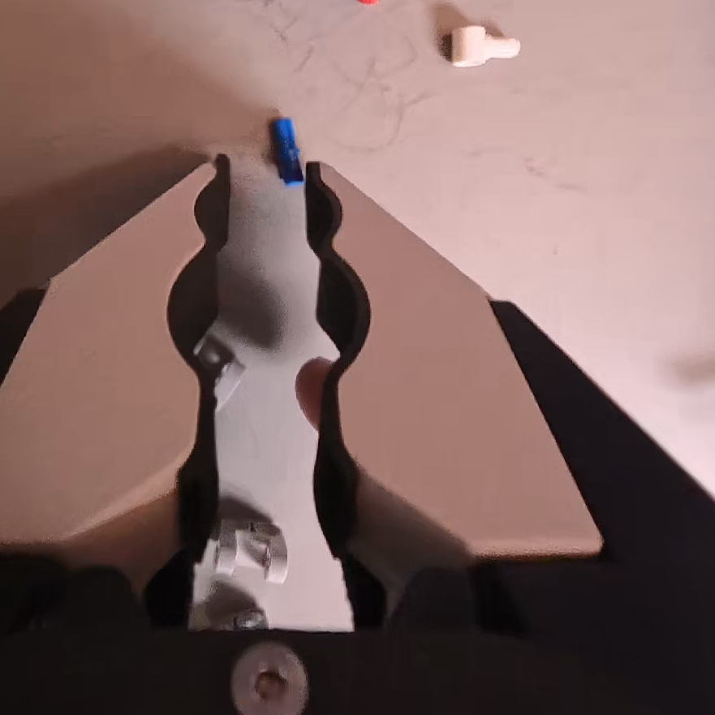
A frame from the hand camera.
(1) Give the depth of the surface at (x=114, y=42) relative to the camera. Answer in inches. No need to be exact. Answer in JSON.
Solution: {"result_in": 5}
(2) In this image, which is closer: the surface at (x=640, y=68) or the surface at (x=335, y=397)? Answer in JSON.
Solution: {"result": "surface at (x=335, y=397)"}
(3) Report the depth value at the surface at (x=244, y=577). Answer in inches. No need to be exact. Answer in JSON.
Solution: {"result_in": 7}
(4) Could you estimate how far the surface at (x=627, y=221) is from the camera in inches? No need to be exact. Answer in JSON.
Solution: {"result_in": 7}
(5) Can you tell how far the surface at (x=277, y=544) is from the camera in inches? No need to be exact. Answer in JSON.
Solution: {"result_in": 7}
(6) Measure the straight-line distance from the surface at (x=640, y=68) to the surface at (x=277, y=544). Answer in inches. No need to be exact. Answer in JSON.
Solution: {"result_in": 6}
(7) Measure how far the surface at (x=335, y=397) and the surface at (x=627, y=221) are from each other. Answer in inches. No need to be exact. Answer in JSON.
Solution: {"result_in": 5}
